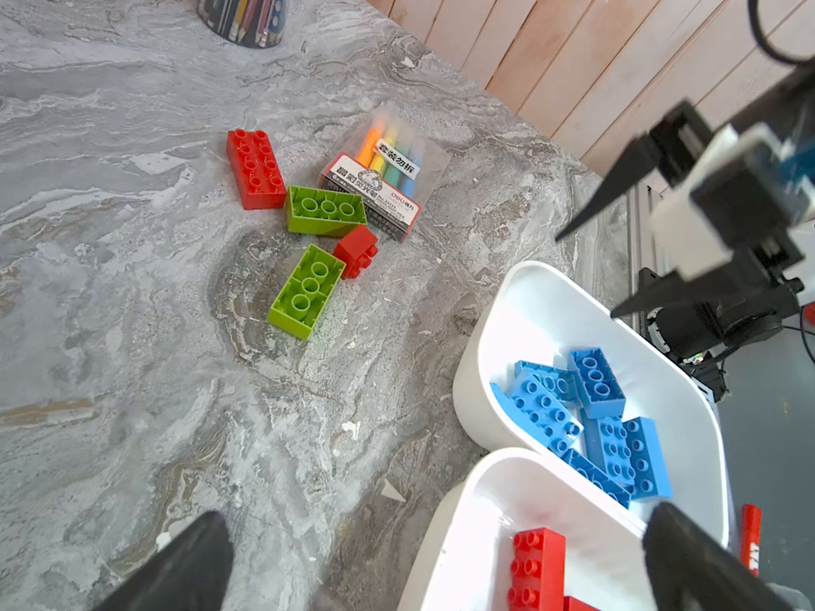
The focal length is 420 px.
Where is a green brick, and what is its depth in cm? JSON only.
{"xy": [312, 282], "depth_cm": 32.2}
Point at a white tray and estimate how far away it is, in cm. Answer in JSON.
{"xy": [543, 319], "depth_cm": 42.1}
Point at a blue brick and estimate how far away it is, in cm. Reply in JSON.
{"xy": [652, 484], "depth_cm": 36.5}
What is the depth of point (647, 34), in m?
0.603
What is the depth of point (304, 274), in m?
0.331
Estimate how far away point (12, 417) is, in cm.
22.2
